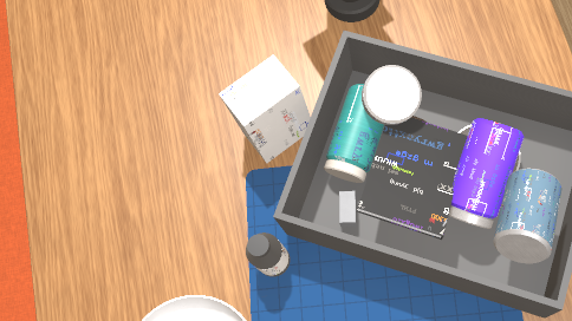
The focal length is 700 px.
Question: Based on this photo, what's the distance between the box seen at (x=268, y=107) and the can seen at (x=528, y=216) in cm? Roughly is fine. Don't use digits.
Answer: Thirty-seven centimetres

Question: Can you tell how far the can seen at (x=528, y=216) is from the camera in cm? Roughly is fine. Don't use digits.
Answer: Eighty-seven centimetres

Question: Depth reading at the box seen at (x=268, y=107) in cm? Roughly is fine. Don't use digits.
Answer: Ninety-seven centimetres

